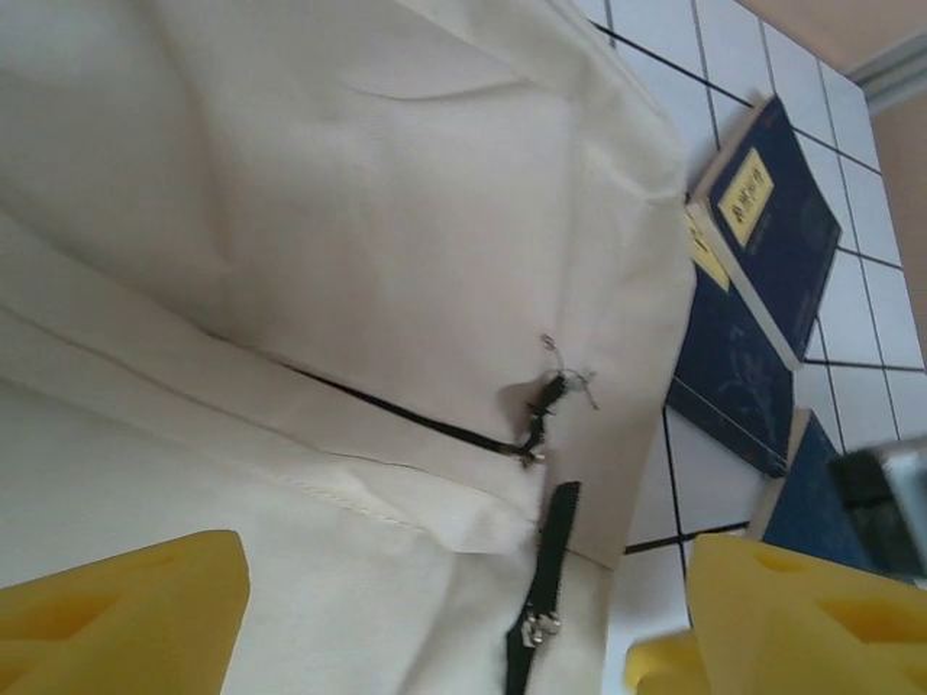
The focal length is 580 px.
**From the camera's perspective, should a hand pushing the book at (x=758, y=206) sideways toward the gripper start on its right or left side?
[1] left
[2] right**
[2]

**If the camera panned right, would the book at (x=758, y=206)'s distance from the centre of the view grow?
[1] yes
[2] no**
[2]

